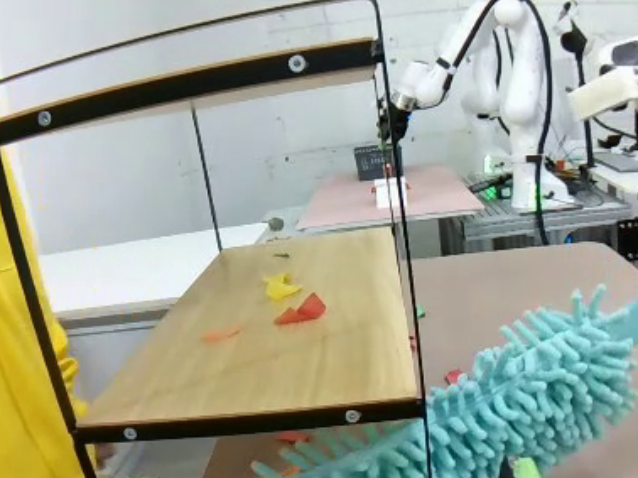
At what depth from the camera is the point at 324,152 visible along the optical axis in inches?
144.73

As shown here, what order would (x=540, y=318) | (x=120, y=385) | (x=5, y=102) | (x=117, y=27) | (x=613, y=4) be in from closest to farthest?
1. (x=120, y=385)
2. (x=540, y=318)
3. (x=5, y=102)
4. (x=117, y=27)
5. (x=613, y=4)

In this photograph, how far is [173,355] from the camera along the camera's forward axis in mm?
412

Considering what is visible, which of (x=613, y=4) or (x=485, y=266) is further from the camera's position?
(x=613, y=4)

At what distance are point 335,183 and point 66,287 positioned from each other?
4.905ft

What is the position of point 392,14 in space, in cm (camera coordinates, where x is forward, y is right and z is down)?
(347.1, 44.4, -134.0)

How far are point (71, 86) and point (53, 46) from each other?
7.45 inches

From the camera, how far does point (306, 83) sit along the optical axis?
284 mm

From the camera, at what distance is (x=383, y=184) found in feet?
7.944

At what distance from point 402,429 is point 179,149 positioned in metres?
3.232

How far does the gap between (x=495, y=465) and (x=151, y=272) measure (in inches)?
42.64

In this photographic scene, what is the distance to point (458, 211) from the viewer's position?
1905 millimetres

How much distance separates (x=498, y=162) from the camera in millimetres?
2498

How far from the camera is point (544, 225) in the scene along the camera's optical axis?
1904 millimetres

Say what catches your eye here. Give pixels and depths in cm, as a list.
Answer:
- teal fluffy duster (451, 451): 36.3 cm

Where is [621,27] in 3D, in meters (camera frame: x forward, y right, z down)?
(3.389, 1.908, -1.360)

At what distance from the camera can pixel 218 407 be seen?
325 millimetres
